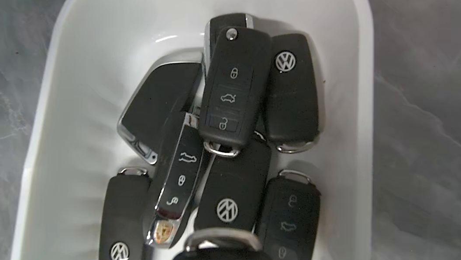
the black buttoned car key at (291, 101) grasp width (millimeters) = 30
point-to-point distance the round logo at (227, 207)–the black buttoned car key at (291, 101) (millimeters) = 69
